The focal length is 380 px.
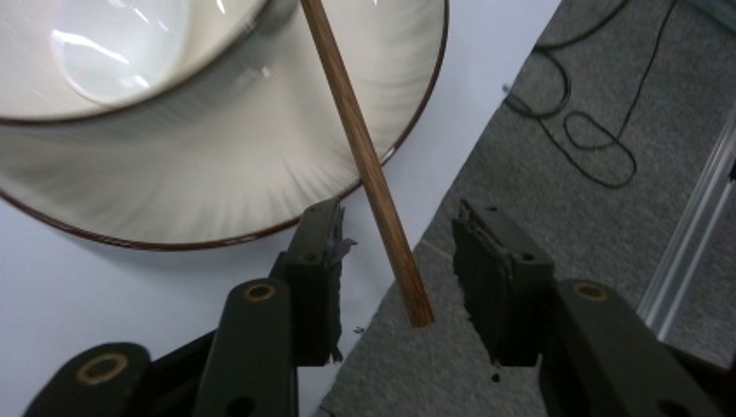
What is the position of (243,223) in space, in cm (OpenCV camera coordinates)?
(-4.2, 0.5, 12.8)

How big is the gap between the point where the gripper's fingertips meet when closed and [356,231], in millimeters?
46

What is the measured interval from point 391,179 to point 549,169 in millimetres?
821

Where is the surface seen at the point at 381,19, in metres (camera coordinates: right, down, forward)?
(0.006, -0.079, 0.157)

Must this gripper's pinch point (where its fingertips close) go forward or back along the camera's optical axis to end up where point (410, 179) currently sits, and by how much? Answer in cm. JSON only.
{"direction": "forward", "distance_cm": 5.1}

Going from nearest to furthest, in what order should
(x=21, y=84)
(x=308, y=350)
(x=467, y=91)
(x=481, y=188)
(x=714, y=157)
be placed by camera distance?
(x=308, y=350), (x=21, y=84), (x=467, y=91), (x=481, y=188), (x=714, y=157)

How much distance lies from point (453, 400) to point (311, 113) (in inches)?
31.61

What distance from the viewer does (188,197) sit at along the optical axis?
5.42 inches

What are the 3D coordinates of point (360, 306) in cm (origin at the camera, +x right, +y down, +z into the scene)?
(-0.3, 4.0, 15.5)

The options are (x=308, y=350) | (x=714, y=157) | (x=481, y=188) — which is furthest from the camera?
(x=714, y=157)

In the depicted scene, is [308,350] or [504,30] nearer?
[308,350]

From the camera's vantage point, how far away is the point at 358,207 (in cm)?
15.6

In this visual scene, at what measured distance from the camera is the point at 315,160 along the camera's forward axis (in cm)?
14.6

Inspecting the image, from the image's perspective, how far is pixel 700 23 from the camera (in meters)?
0.96

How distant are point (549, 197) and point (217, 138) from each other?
0.86 m

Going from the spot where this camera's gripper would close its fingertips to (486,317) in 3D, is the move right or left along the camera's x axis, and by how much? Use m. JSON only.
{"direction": "right", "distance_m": 0.017}

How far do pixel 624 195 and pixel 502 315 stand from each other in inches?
39.21

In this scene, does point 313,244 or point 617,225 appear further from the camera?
point 617,225

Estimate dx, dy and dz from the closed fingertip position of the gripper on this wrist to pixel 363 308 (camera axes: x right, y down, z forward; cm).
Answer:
(-1.0, 3.5, 4.2)

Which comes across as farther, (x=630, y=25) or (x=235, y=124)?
(x=630, y=25)

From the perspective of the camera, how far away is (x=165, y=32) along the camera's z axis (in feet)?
0.43

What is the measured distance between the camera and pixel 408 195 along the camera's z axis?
0.16 m

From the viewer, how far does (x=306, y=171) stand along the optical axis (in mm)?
145

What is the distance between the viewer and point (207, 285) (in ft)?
0.49

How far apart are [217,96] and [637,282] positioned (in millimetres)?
1015

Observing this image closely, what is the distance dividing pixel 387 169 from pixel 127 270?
0.11 metres

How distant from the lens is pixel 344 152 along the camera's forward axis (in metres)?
0.15
